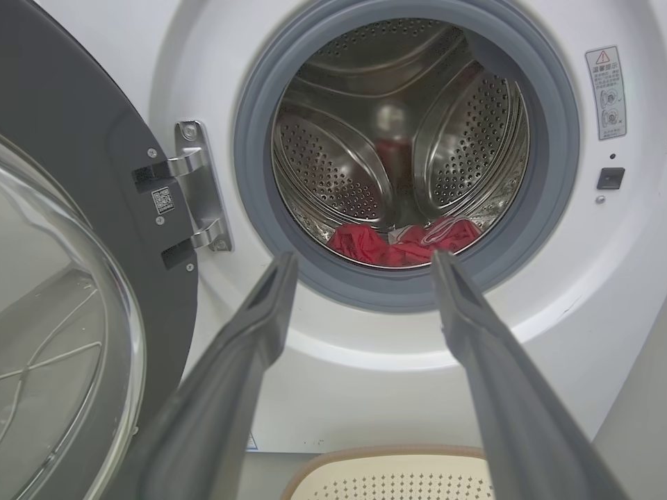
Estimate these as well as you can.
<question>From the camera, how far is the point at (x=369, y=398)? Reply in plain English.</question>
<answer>Seen from the camera, the point at (x=369, y=398) lies at a depth of 49.1 cm.</answer>
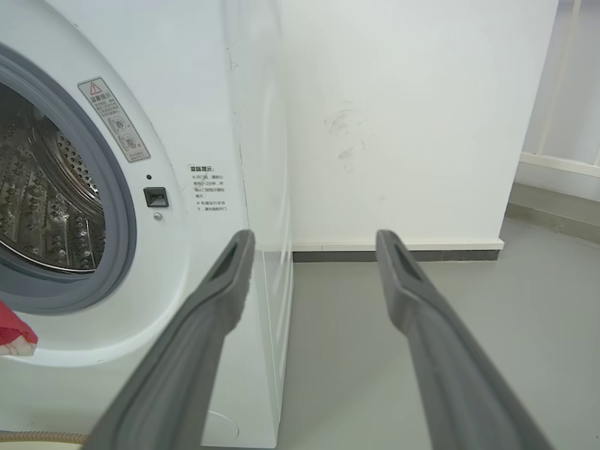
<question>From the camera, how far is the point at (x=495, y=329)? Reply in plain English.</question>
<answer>Seen from the camera, the point at (x=495, y=329) lies at a depth of 76.1 cm.</answer>
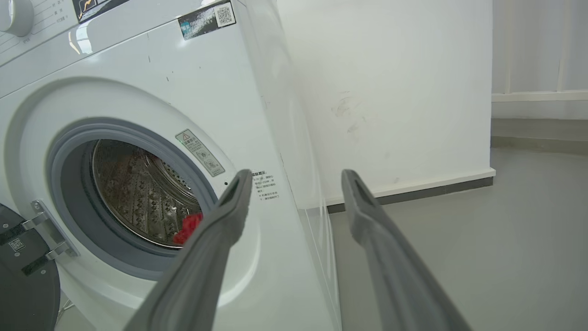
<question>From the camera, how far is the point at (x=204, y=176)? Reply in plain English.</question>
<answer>Seen from the camera, the point at (x=204, y=176) lies at a depth of 36.3 cm.</answer>
